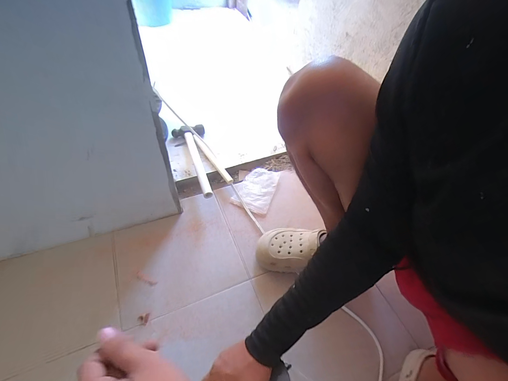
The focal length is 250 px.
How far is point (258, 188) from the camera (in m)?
0.777
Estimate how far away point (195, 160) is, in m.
0.772
